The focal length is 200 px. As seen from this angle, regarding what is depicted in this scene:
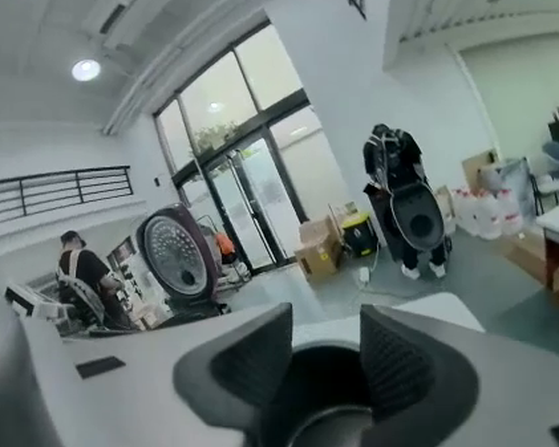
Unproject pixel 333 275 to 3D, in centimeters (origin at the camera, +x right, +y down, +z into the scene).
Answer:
(69.7, 69.6, 254.1)

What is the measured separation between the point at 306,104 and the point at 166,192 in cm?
357.9

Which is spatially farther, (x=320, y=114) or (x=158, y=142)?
(x=158, y=142)

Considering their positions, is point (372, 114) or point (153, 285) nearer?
point (372, 114)

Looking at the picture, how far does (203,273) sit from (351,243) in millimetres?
2441

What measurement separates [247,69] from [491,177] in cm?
437.8

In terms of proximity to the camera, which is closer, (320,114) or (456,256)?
(456,256)

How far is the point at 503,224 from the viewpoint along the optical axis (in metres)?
1.26

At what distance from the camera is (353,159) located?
2.70 m

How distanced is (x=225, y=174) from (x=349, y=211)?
250.3cm

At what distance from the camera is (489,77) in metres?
1.41

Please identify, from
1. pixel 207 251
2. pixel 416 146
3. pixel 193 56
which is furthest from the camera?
pixel 193 56

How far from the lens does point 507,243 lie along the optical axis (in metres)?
1.11

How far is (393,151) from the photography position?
1.21m

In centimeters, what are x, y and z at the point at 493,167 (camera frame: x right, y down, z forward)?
(260.2, -67.0, 152.8)

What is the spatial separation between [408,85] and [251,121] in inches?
104.19

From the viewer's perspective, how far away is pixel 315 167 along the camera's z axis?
3.19 m

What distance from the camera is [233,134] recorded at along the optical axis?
3.60 metres

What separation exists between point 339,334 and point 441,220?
1.13 m

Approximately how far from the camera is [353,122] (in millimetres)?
2537

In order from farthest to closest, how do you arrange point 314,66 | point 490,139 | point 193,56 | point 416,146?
point 193,56, point 314,66, point 490,139, point 416,146

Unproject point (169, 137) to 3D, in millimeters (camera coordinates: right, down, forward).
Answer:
(-2718, -1984, 4464)

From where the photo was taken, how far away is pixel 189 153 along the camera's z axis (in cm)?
424.3
